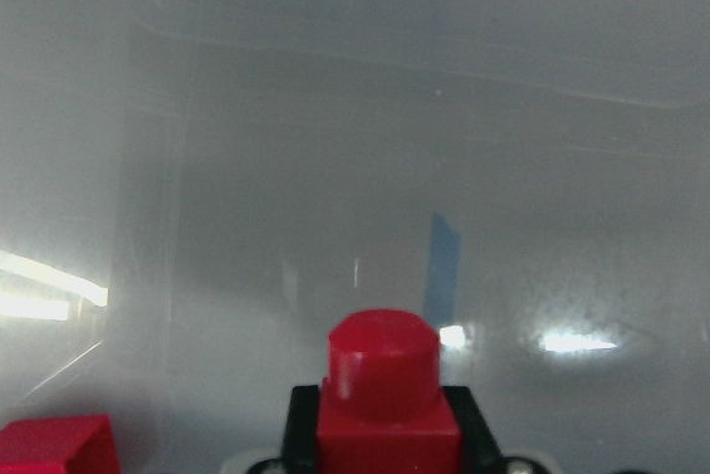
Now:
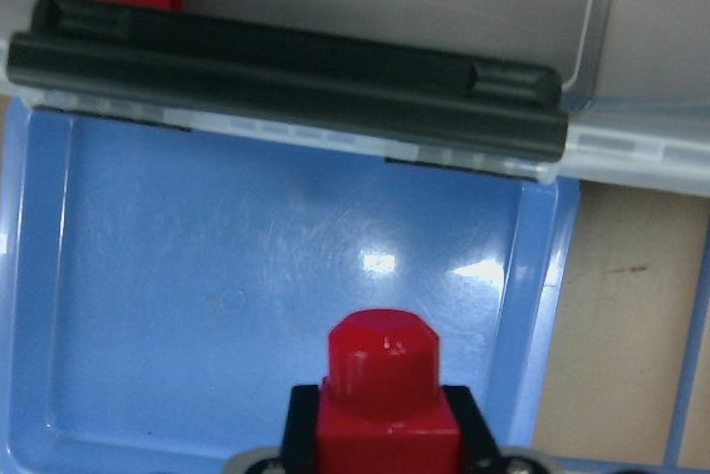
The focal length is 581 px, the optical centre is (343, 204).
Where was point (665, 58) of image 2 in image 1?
out of view
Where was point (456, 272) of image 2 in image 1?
out of view
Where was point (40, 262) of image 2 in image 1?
out of view
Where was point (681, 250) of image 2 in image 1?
out of view
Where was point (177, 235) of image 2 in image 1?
out of view
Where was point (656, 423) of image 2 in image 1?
out of view
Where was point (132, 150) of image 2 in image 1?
out of view
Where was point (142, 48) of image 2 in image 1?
out of view
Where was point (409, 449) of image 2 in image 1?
moved
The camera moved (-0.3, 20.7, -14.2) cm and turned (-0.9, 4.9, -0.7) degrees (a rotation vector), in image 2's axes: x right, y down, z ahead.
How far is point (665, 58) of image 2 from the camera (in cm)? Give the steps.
Same point in image 1: out of view, so can't triangulate
Estimated depth ~ 35.4 cm
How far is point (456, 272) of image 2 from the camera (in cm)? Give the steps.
Same point in image 1: out of view, so can't triangulate
Estimated depth ~ 37.0 cm
